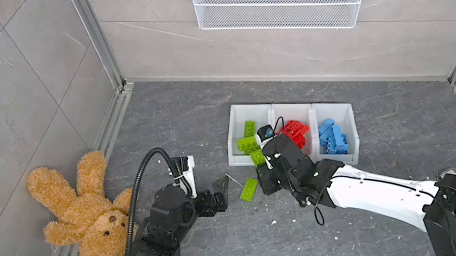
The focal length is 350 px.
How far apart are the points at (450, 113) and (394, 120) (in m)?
0.20
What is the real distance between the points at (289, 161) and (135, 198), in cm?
28.0
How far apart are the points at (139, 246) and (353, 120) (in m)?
0.65
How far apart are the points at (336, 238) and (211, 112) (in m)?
0.55
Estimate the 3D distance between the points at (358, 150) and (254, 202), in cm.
31.9
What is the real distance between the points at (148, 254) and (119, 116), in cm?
66.4
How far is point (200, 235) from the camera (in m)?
0.89
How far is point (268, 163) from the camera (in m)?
0.70
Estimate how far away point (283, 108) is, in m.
1.06
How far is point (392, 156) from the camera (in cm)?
104.0
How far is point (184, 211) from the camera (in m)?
0.67
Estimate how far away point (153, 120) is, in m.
1.12
